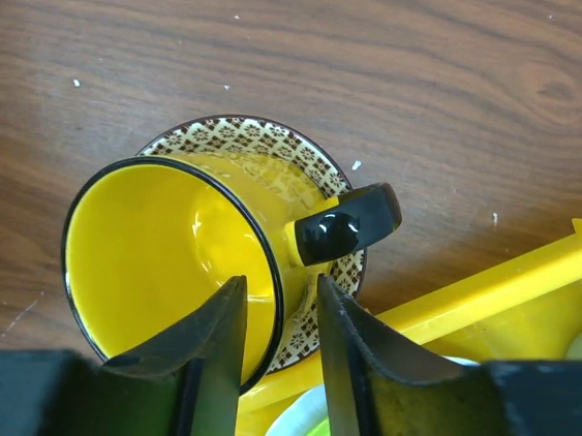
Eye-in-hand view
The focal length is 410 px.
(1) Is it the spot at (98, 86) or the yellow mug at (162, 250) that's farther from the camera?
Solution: The spot at (98, 86).
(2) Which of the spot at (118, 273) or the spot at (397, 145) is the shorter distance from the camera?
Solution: The spot at (118, 273).
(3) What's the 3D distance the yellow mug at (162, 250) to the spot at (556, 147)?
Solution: 0.223 meters.
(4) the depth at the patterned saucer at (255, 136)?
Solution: 0.176 meters.
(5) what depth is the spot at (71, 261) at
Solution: 0.146 meters.
